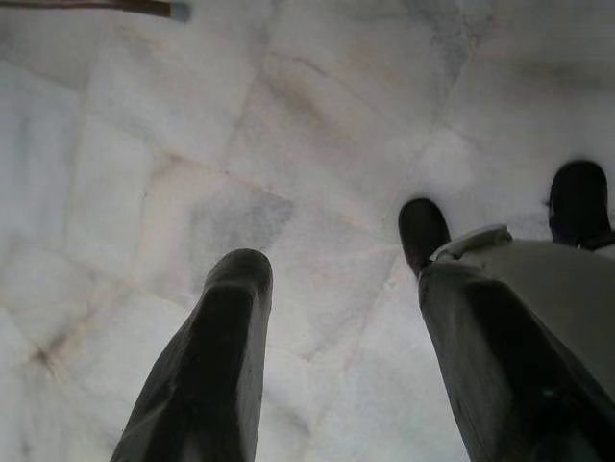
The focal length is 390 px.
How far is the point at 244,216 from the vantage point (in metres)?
0.675

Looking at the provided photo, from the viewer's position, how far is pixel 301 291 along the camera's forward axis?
2.217 ft

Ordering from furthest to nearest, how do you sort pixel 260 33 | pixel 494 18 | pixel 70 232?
pixel 70 232 > pixel 260 33 > pixel 494 18

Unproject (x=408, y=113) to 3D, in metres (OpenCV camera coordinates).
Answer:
(0.152, -0.180, 0.608)

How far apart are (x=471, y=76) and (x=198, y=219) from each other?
0.499 metres

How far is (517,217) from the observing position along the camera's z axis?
60.4 cm

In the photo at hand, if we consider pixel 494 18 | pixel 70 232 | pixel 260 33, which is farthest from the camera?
pixel 70 232

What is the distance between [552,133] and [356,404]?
0.543 m

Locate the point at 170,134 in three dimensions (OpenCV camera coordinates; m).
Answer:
(-0.244, -0.165, 0.680)

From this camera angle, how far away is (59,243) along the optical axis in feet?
2.494

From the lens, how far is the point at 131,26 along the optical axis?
68.2 centimetres

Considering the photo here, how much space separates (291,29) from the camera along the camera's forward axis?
62.8cm

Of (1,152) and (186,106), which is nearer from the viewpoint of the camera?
(186,106)

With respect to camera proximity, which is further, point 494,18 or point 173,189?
point 173,189

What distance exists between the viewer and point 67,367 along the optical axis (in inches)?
31.52

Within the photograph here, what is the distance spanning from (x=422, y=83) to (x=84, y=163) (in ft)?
2.022

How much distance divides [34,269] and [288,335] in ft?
1.760

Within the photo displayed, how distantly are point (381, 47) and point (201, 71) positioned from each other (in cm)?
30.0

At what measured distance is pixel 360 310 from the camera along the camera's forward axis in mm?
663

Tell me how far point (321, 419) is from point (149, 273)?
0.411 m

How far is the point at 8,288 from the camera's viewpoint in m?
0.801

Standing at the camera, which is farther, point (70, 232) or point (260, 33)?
point (70, 232)

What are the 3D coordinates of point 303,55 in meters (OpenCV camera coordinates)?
(-0.012, -0.279, 0.628)
